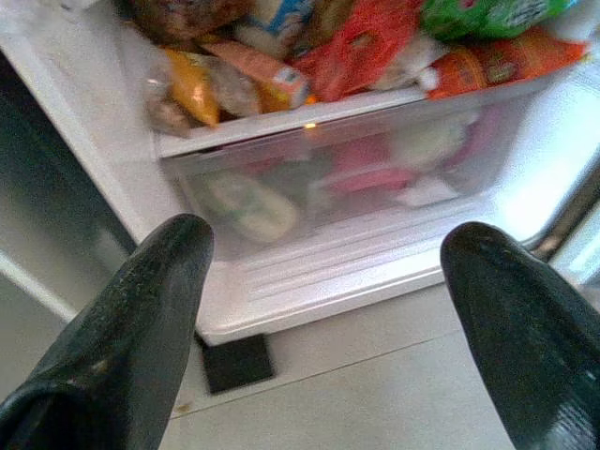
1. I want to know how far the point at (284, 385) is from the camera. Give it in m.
That's 0.648 m.
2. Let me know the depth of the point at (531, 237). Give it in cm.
I'd say 65.4 cm.
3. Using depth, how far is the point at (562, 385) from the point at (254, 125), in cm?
My estimate is 45.0 cm.
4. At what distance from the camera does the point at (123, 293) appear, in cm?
The depth is 6.5 cm.
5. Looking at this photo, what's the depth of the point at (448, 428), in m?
0.593 m, roughly.
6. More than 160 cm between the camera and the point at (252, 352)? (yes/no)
No.
